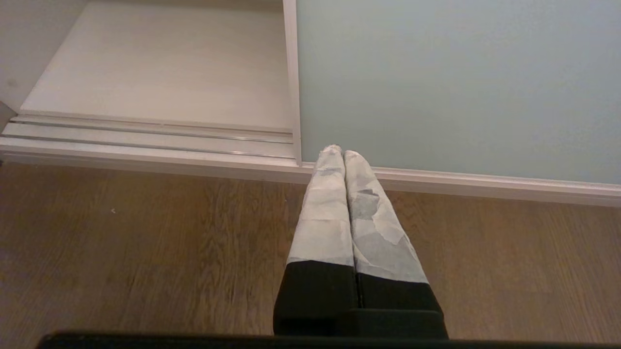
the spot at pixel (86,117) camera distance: 770 millimetres
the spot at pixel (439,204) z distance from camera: 773 millimetres
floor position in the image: (145,242)
